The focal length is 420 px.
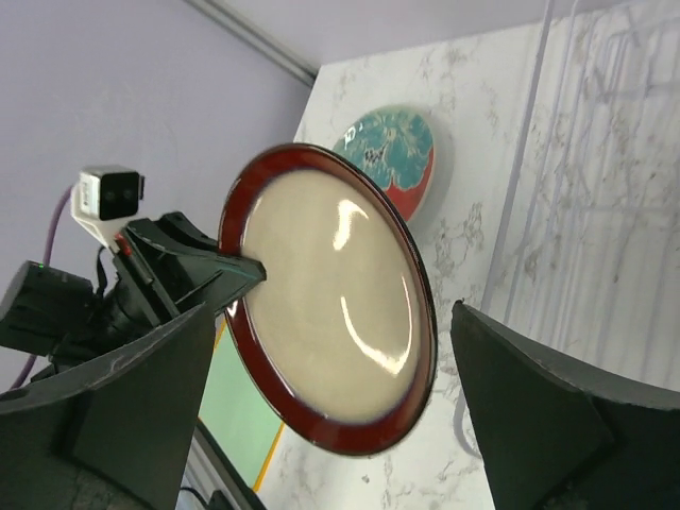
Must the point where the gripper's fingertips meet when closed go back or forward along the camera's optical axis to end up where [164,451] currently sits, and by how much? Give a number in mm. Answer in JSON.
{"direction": "back", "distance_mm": 44}

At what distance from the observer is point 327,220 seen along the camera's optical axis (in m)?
0.260

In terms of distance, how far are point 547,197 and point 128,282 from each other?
395mm

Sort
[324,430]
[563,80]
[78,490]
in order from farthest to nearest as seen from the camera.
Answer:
1. [563,80]
2. [324,430]
3. [78,490]

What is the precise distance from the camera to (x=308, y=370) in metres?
0.300

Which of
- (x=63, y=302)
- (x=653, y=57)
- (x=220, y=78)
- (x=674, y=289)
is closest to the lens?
(x=674, y=289)

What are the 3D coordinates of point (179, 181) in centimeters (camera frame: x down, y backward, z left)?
(-13.2, -73.4, 28.2)

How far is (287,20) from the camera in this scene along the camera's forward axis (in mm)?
675

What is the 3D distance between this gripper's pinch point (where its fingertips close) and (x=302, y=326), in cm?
15.5

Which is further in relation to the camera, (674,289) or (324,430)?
(674,289)

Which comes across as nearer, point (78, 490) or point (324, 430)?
point (78, 490)

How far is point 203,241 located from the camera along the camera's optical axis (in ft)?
1.167

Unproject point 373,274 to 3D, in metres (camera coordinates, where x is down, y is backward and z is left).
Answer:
(0.011, -0.243, -0.021)

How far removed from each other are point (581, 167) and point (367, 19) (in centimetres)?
37.5

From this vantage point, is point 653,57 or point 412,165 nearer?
point 653,57

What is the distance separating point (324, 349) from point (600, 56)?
15.63 inches

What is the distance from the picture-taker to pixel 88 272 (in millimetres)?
676

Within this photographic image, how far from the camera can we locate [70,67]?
599 millimetres

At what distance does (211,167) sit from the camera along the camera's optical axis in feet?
2.512

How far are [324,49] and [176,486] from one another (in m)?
0.743

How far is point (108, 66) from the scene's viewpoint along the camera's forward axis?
628 millimetres

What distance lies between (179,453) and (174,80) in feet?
2.332

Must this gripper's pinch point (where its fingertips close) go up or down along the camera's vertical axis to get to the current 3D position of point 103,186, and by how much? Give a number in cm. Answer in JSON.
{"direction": "up", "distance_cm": 7.8}

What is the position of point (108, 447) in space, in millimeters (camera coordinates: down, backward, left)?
(37, -80, 45)

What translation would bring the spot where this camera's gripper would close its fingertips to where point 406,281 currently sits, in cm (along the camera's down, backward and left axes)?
(-0.7, -7.3, -3.8)

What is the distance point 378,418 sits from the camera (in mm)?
254

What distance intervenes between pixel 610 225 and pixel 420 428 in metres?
0.275
